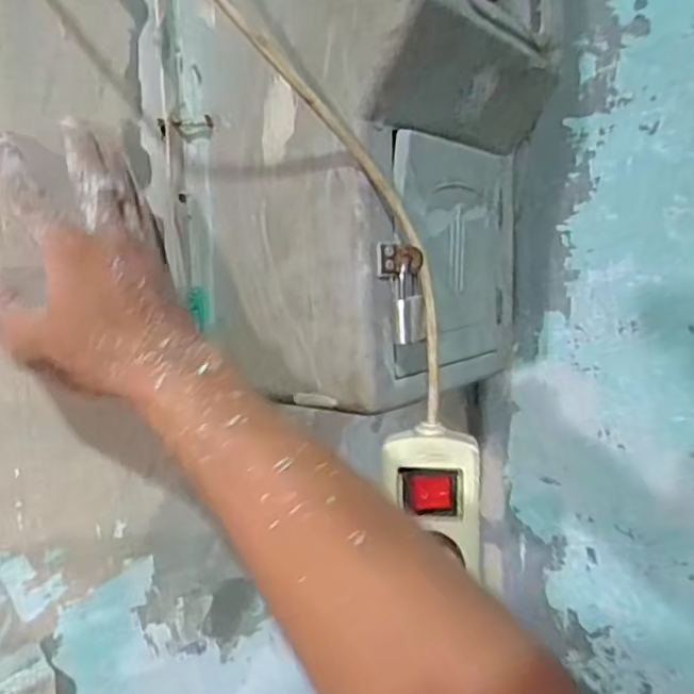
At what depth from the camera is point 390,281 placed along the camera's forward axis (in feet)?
1.205

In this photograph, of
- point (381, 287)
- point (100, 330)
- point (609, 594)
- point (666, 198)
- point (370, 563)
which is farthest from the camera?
point (609, 594)

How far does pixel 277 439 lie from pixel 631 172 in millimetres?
541

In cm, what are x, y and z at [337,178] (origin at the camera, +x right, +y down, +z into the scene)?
(-0.5, -9.6, 35.1)

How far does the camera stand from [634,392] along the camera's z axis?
690 millimetres

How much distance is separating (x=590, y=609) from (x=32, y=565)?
2.129ft

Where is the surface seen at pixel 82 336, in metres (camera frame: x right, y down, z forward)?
(-0.134, -0.005, 0.313)

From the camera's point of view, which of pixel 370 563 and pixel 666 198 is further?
pixel 666 198

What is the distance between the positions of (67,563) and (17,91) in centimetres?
28.5

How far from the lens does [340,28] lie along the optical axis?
339 millimetres

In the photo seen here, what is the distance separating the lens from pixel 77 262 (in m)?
0.320

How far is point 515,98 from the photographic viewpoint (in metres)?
0.429

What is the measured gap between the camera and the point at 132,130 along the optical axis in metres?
0.405

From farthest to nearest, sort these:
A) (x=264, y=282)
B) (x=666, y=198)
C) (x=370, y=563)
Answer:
(x=666, y=198)
(x=264, y=282)
(x=370, y=563)

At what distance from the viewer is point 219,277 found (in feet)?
1.411

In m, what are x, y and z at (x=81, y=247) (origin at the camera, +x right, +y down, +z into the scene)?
(-0.139, -0.052, 0.323)

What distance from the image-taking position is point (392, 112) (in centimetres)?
34.9

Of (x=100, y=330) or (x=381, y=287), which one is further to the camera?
(x=381, y=287)

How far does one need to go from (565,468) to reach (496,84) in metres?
0.510

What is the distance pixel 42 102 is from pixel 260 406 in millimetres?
223

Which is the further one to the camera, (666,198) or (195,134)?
(666,198)

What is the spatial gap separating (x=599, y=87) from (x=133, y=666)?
696 mm

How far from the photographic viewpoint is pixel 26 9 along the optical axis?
0.352 m
